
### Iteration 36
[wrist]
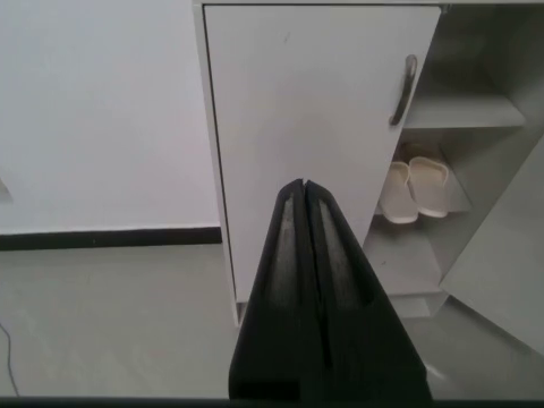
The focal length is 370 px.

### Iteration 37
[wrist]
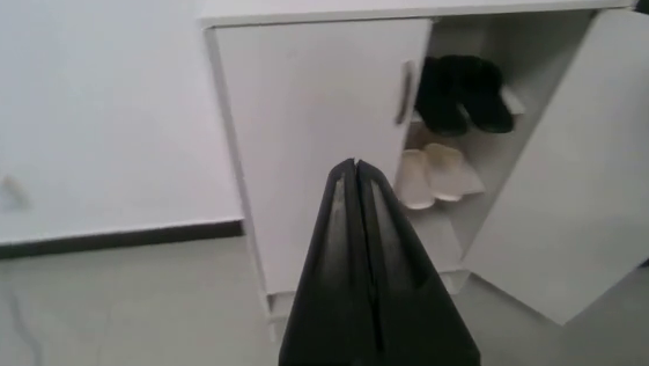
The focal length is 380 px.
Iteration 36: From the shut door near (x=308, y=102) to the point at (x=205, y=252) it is 0.732 metres.
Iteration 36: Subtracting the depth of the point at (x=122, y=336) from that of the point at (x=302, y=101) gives -0.479 metres.
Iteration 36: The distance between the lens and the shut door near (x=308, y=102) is 0.455 metres.
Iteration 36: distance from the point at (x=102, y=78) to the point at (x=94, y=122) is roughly 0.110 metres
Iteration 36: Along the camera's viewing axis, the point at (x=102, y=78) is 0.720 metres out.
